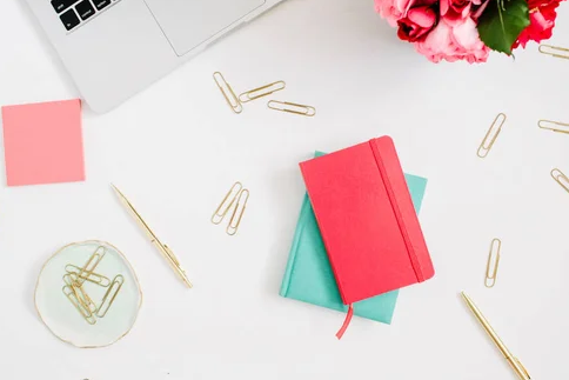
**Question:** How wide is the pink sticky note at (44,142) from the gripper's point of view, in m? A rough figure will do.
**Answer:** about 0.08 metres

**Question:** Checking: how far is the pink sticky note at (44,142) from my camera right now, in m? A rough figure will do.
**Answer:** about 0.79 metres

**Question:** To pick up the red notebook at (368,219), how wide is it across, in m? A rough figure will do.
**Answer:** about 0.09 metres

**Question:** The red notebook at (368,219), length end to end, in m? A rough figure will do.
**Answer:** about 0.14 metres

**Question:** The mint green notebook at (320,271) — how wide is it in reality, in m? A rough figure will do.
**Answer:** about 0.13 metres

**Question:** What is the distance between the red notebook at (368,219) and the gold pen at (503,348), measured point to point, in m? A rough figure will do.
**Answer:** about 0.18 metres

